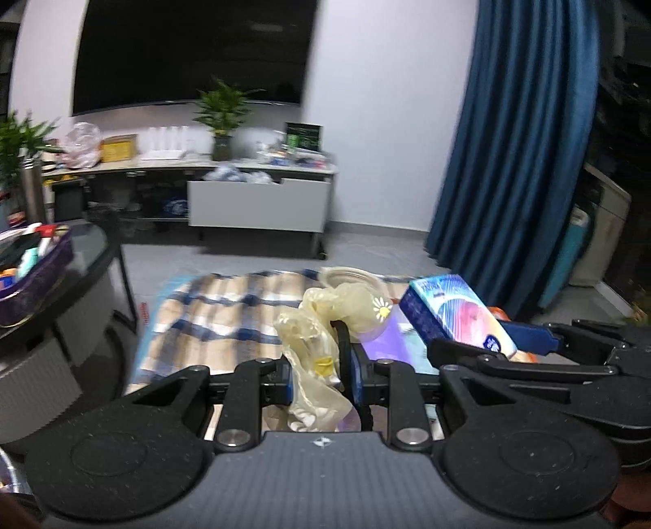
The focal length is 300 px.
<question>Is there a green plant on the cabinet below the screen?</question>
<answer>Yes</answer>
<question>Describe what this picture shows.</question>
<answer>Black robotic gripper parts fill the foreground of a living room with a checked cloth, a pale yellowish rubber glove, a colourful box, a low cabinet under a wall-mounted screen, and a long blue curtain.</answer>
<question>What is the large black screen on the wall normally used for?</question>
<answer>Watching TV or videos</answer>
<question>Need depth of the plaid blanket at (228, 309) from the camera. In millimetres, please.</question>
<answer>452 mm</answer>
<question>How far into the scene is pixel (336, 396), counting from the camera (millimetres)?</question>
<answer>117 mm</answer>
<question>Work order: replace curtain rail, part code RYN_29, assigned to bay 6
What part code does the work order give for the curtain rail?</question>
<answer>RYN_29</answer>
<question>How far into the scene is the yellowish glove at (313, 342), counting from the camera (millimetres)?</question>
<answer>131 mm</answer>
